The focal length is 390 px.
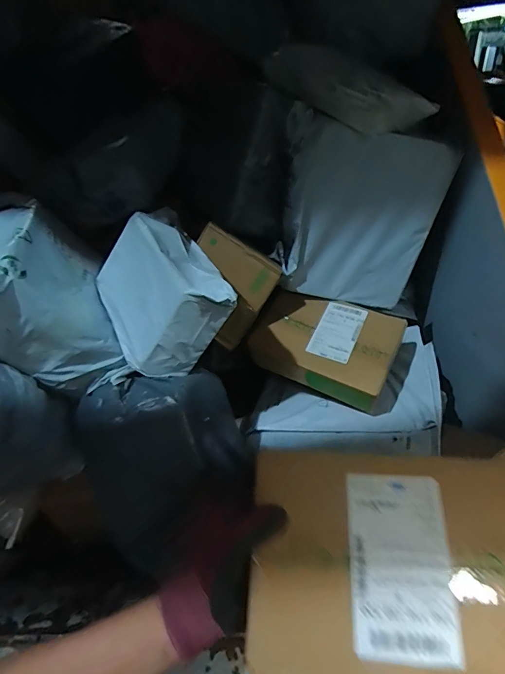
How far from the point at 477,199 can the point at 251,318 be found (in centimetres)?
42.6

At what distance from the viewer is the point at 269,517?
1.086ft

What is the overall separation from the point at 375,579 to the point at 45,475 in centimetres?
50.5

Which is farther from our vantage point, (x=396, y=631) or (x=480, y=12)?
(x=480, y=12)

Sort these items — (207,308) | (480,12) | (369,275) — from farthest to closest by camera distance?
(480,12), (369,275), (207,308)

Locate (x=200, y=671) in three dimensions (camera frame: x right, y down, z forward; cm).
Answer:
(-6.0, 38.3, 44.8)

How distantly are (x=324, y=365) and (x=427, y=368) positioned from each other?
20.2cm

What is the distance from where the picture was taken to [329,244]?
685mm

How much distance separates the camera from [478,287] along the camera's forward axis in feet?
2.342

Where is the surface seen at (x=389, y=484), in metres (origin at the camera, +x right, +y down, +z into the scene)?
(0.119, 0.128, 0.340)

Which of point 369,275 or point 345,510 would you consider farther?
point 369,275

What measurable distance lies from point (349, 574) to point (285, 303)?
0.506 metres

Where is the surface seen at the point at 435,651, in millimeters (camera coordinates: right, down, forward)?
(133, 227, 284)

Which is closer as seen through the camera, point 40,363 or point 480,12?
point 40,363

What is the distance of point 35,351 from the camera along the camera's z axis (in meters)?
0.535

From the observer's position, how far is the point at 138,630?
1.068 feet

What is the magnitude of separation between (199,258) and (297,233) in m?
0.175

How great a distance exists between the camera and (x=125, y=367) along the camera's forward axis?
0.587 meters

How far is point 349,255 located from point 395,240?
82 mm

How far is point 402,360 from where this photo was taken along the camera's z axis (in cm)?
76.7

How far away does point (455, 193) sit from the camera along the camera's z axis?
0.651 metres

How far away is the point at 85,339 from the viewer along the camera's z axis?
554mm

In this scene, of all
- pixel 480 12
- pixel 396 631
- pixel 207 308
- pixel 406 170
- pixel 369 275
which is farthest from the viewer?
pixel 480 12
